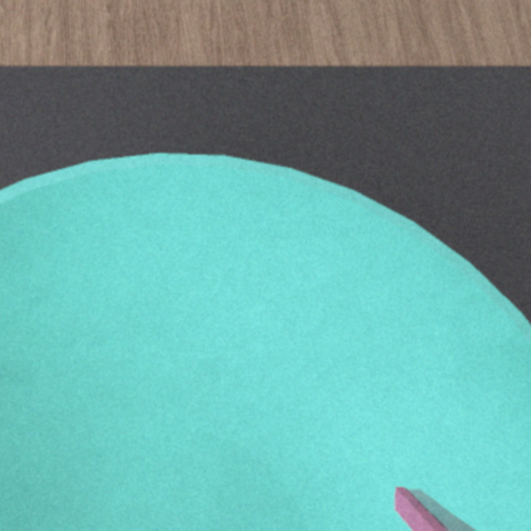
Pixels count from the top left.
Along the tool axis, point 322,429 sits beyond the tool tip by 0.063m.
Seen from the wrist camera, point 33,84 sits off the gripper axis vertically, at 0.103m up.
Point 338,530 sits 0.076m from the gripper's fingertips.
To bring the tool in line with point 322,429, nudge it right.
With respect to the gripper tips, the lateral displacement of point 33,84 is 0.048m left.
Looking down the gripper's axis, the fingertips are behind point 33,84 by 0.110m.
